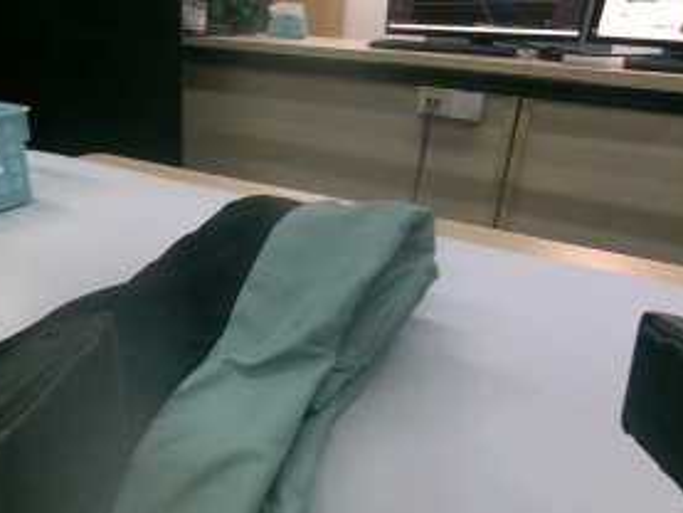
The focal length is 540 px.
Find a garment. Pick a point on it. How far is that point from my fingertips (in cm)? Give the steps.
Where the fingertips would meet: pixel (367, 326), depth ≈ 11.2 cm
Garment: pixel (297, 334), depth ≈ 23.3 cm
Forward = object depth - fingertip depth = 23.3 - 11.2 = 12.1 cm
Right of the fingertips ≈ -2.1 cm
Down from the fingertips ≈ 1.0 cm
Total distance = √(forward² + right² + down²) = √(12.1² + (-2.1)² + 1.0²) = 12.3 cm
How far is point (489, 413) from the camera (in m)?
0.262
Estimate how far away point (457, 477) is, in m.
0.225
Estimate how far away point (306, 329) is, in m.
0.233
